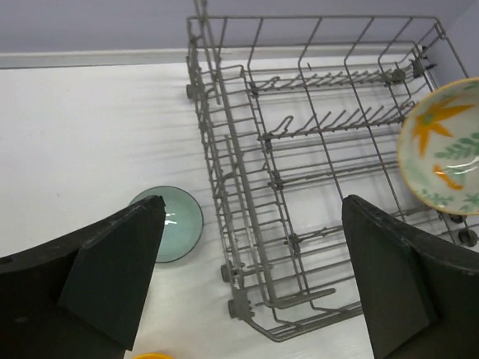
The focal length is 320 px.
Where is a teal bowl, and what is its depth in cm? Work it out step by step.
Position in the image: (184, 219)
Endpoints: (158, 186), (186, 253)
Size in the image = √((186 - 158)² + (253 - 186)²) = 73 px
Real size ≈ 10.8 cm
Distance from the camera = focal length × real size / size in the image = 320 × 10.8 / 73 = 47.3 cm
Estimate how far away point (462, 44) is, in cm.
76.1
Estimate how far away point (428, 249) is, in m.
0.082
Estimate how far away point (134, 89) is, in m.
0.596
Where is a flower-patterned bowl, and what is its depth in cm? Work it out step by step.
Position in the image: (455, 167)
Endpoints: (455, 214), (468, 79)
Size in the image = √((468 - 455)² + (214 - 79)²) = 136 px
Real size ≈ 12.2 cm
Distance from the camera = focal length × real size / size in the image = 320 × 12.2 / 136 = 28.7 cm
